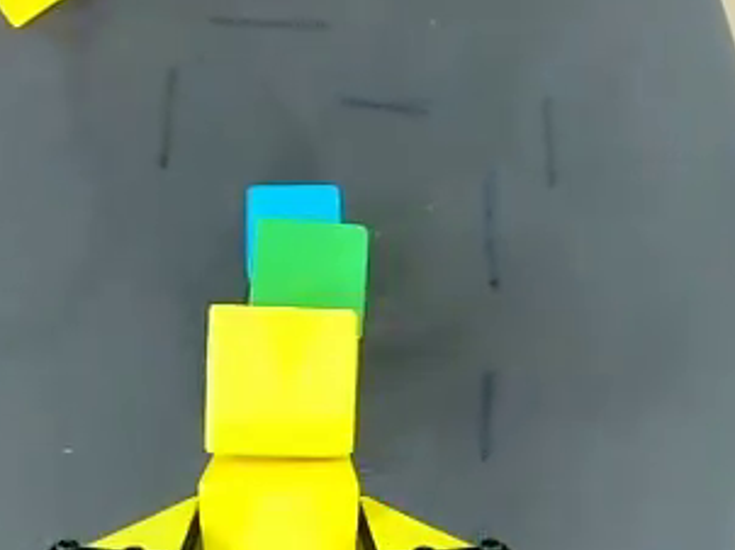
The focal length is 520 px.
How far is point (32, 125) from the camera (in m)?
0.18
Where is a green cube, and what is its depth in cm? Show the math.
Position in the image: (312, 264)
Edge pixels: (255, 263), (366, 274)
Size in the image = sqrt((366 - 255)**2 + (274 - 263)**2) = 112 px
Physical size ~ 2.9 cm
Depth = focal length * physical size / size in the image = 520 * 2.9 / 112 = 13.5 cm
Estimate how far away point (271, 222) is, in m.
0.13
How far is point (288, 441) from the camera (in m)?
0.10
